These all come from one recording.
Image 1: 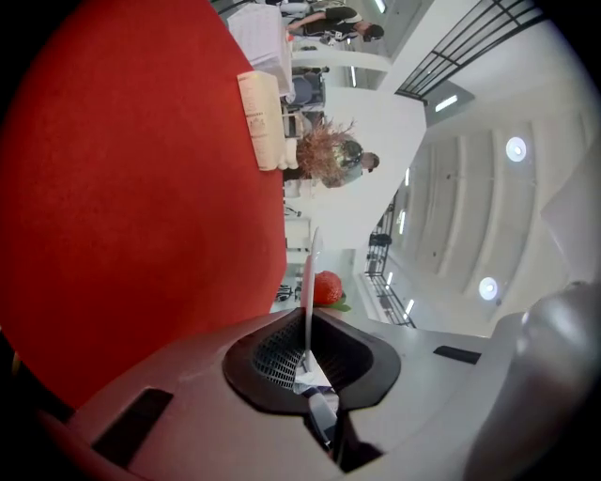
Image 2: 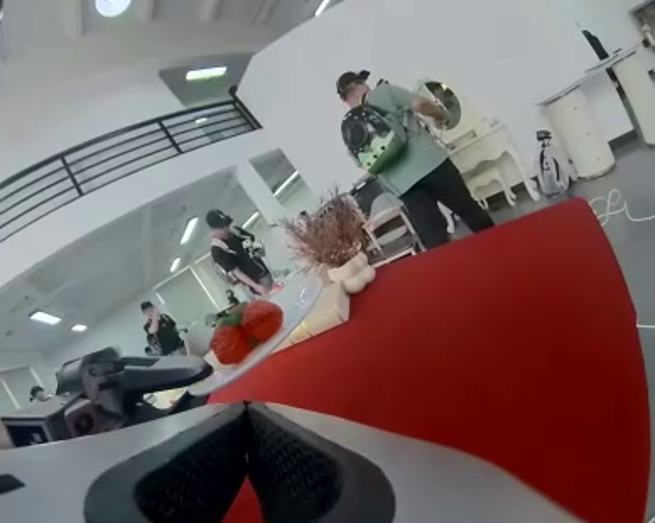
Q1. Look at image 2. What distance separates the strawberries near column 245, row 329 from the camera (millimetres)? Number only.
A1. 187

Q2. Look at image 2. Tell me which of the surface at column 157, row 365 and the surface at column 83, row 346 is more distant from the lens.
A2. surface at column 83, row 346

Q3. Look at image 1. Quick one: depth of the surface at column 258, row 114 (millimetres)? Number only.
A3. 225

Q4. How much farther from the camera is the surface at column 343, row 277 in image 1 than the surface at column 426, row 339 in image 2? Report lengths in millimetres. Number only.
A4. 5256

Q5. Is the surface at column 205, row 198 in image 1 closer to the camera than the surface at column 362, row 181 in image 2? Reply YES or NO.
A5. YES

